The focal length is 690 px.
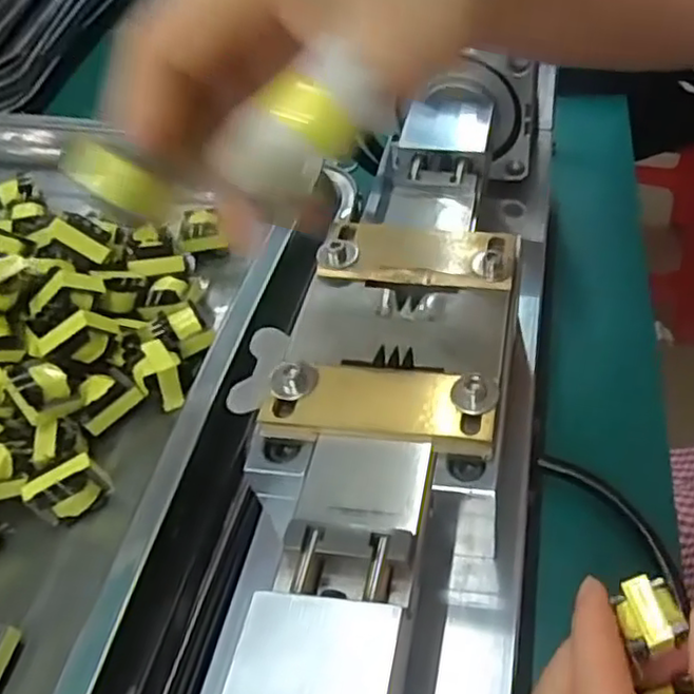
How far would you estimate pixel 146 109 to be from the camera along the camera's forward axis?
19.7 cm

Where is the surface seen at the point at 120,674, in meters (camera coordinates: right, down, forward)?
(-0.078, 0.119, 0.274)

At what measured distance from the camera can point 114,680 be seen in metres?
0.272

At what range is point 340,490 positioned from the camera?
0.705ft

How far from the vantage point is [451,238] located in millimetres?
272

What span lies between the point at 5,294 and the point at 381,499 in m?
0.187

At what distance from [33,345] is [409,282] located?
16.3 centimetres

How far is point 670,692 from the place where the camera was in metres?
0.194

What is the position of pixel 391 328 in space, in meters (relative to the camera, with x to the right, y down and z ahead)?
(0.019, -0.007, 0.254)

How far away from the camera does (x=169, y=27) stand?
18.9 cm

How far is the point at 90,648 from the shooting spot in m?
0.240

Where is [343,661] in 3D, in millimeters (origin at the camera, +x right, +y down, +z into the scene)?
(1, 78, 175)

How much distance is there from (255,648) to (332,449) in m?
0.065

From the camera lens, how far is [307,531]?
0.203m

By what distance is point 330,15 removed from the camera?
0.185 metres
